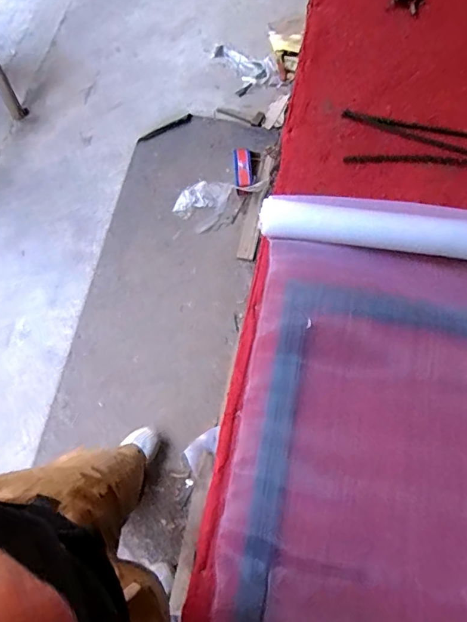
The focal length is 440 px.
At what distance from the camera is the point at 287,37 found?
6.978 ft

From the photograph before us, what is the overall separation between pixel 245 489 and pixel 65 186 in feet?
4.967

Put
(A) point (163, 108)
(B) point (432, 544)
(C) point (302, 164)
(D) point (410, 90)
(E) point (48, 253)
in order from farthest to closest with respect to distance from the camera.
1. (A) point (163, 108)
2. (E) point (48, 253)
3. (D) point (410, 90)
4. (C) point (302, 164)
5. (B) point (432, 544)

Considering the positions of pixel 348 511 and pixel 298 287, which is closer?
pixel 348 511

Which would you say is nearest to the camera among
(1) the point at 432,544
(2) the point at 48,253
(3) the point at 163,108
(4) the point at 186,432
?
(1) the point at 432,544

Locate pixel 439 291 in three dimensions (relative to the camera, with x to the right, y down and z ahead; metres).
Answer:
(0.343, -0.032, 0.744)

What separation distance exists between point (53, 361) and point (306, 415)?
1.114 meters

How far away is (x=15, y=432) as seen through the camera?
4.680 feet

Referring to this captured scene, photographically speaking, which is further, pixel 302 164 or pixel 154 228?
pixel 154 228

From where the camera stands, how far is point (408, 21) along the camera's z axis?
105.6 cm

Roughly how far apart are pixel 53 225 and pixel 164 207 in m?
0.435

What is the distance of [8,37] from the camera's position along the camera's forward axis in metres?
2.047

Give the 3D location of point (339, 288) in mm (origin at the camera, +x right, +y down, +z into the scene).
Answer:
(171, -37, 723)

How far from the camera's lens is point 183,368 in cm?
151.6

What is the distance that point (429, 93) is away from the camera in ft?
3.175

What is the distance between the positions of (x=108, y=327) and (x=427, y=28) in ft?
4.168

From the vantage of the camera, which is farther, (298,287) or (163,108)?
(163,108)

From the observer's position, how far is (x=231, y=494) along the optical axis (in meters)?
0.617

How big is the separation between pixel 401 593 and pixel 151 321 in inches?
46.12

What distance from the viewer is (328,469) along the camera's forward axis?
644mm

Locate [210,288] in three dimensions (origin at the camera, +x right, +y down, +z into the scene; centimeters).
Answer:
(-8.3, -8.3, 161.8)

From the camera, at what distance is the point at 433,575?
23.84 inches

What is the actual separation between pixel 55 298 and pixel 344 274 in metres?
1.180
